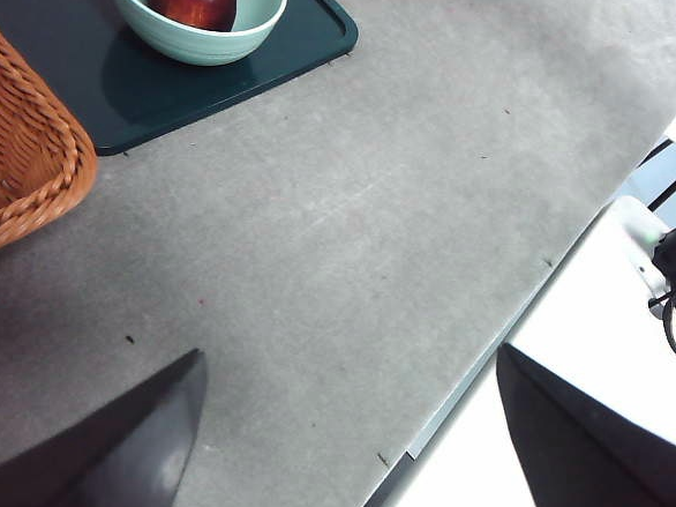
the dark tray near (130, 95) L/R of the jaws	left
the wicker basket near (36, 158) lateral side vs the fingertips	left
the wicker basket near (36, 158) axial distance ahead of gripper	16.4 centimeters
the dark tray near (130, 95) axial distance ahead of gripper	26.1 centimeters
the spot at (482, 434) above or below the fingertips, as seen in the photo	below
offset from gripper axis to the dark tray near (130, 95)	15.1 centimeters to the left / 3.5 centimeters up
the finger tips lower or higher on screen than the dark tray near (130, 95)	lower
